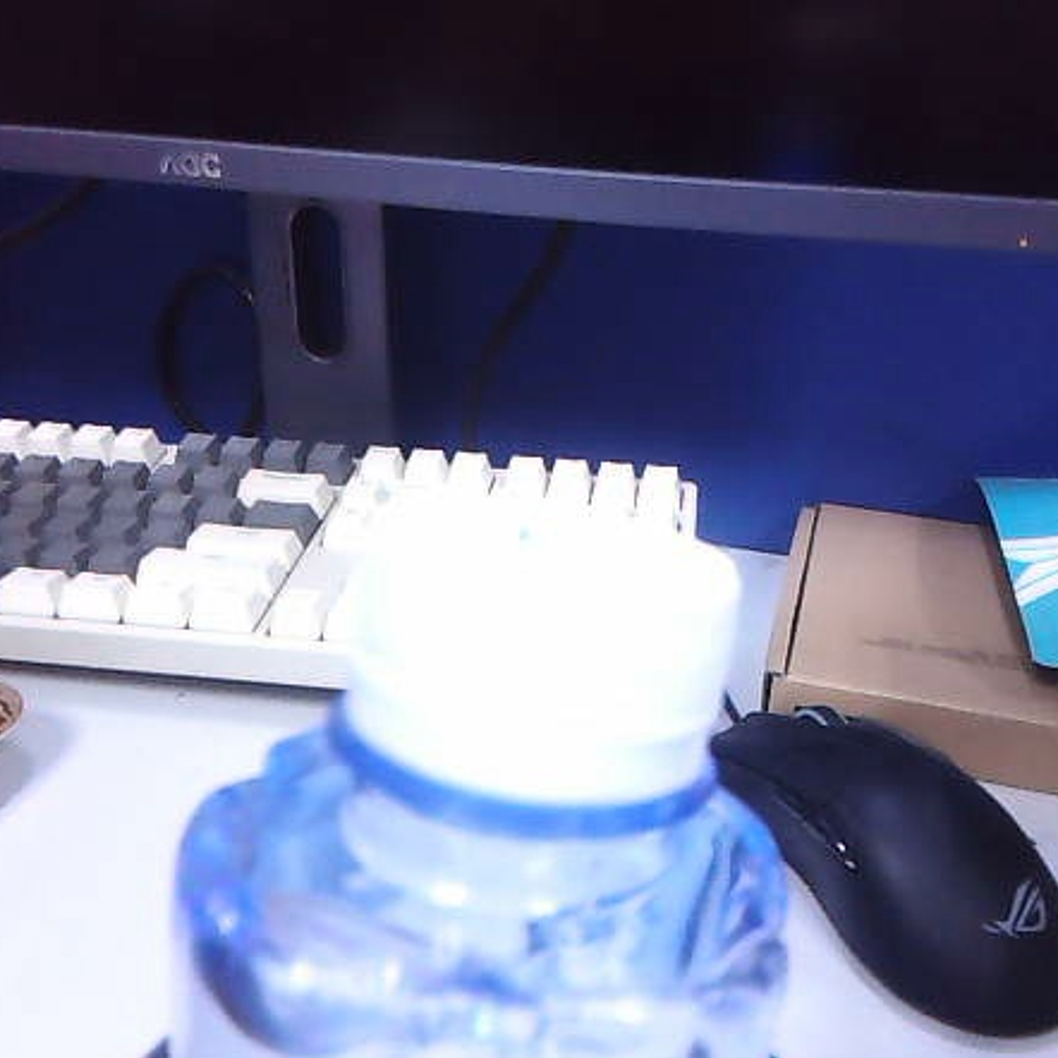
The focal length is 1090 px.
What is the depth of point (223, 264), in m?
0.551
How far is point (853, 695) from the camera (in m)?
0.369
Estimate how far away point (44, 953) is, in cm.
28.3
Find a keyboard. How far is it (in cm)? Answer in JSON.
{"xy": [61, 544], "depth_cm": 40.8}
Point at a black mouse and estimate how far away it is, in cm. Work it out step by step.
Position in the image: (937, 891)
Endpoints: (800, 711), (1044, 1031)
Size in the image = √((1044 − 800)² + (1031 − 711)²) = 402 px
Physical size ≈ 10.7 cm
Depth = focal length × physical size / size in the image = 1090 × 10.7 / 402 = 29.0 cm
